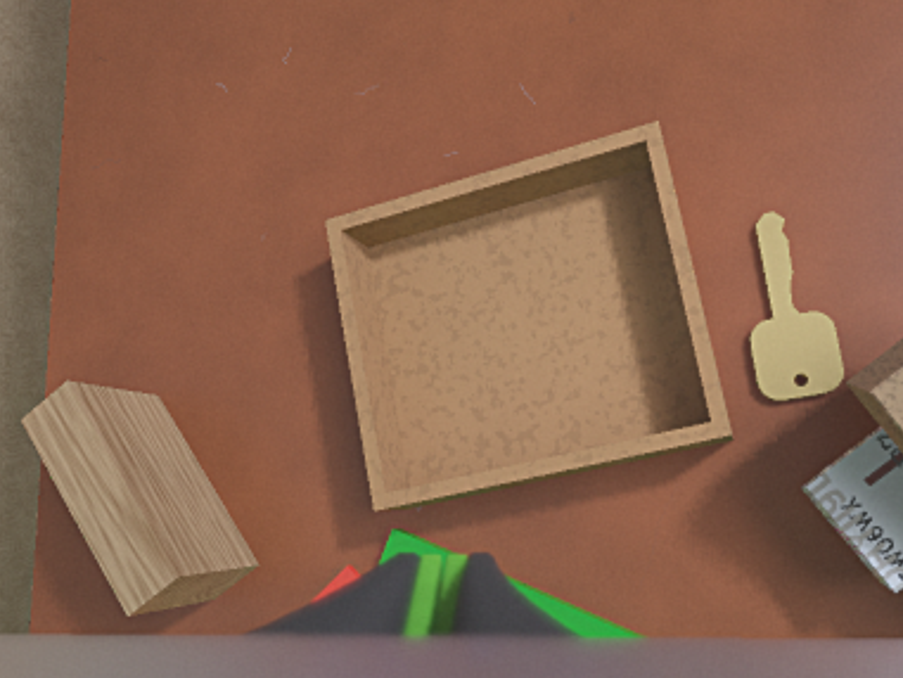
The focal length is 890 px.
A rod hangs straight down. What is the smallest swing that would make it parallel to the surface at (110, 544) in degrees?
90
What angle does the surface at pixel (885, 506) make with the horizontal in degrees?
0
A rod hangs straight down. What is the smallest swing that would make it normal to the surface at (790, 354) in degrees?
0
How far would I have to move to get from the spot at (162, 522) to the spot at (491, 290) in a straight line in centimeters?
12.6
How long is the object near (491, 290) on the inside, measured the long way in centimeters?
9.9
